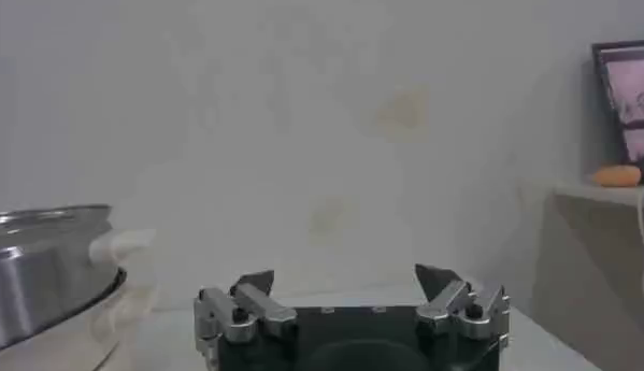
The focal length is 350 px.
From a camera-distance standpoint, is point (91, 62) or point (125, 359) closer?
point (125, 359)

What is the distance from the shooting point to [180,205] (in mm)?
628

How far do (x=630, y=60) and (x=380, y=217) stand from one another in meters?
0.545

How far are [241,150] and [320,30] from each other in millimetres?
251

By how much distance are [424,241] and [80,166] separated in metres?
0.631

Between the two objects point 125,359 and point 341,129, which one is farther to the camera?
point 341,129

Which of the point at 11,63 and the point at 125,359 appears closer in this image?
the point at 125,359

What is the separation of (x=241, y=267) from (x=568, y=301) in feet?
2.129

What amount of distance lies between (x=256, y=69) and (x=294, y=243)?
0.315 m

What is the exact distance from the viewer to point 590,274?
682mm

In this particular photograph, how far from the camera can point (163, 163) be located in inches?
24.46

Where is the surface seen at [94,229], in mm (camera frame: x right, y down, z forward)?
(-195, 38, 301)

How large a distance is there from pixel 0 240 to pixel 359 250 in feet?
1.678

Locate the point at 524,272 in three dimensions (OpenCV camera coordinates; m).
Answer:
(0.397, 0.171, 0.674)

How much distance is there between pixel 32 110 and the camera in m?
0.599

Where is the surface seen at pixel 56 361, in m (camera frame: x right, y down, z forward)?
(-0.194, 0.129, 0.255)

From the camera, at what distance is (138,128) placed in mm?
613

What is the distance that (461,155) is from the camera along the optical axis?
64.9 cm

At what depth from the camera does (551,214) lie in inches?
26.34

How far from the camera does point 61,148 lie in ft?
1.996

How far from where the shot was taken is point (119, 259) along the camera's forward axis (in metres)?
0.306
